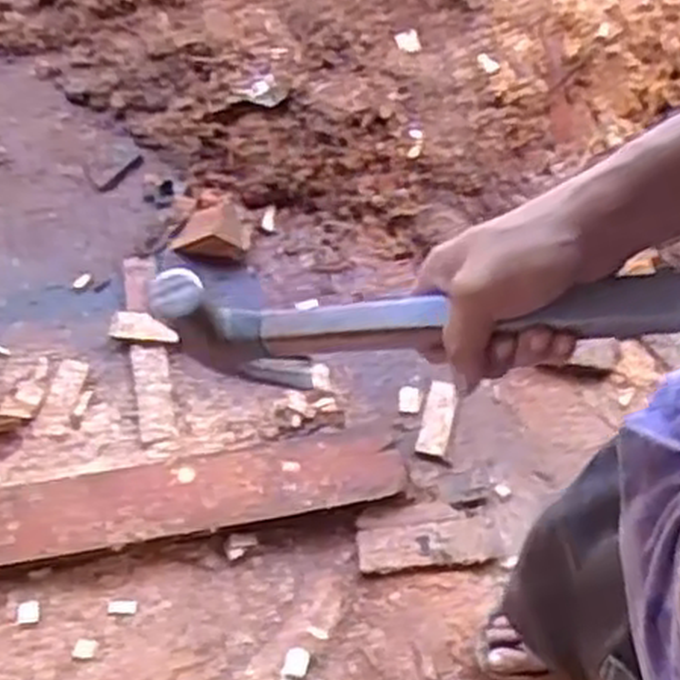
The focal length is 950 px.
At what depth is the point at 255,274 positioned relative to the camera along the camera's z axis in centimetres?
159.7

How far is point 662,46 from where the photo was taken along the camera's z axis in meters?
1.452

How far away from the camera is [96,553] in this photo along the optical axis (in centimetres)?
138.2

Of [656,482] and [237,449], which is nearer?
[656,482]

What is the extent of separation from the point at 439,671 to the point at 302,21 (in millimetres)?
1059

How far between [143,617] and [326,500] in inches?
11.67

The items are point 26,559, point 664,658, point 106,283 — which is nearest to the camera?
point 664,658

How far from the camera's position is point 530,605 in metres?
0.711

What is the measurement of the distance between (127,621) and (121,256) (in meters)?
0.600

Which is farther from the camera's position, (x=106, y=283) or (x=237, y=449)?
(x=106, y=283)

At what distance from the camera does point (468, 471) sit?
139.9cm

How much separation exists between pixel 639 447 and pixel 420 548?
84.7 centimetres

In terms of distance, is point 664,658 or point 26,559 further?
point 26,559

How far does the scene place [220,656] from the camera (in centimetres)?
131.3

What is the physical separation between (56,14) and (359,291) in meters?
0.810

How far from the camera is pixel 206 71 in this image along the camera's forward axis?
5.389ft

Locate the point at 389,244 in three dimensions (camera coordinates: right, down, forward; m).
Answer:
(0.084, -0.158, 1.569)

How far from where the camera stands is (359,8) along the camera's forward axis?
5.146 ft

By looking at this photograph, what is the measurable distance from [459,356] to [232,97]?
1235 millimetres

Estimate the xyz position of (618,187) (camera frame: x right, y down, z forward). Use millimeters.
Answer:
(134, -74, 446)

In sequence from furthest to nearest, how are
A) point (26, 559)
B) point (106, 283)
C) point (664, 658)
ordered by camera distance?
point (106, 283), point (26, 559), point (664, 658)

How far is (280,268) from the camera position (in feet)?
5.241

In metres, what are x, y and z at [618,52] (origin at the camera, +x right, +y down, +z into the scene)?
(0.440, -0.455, 1.461)
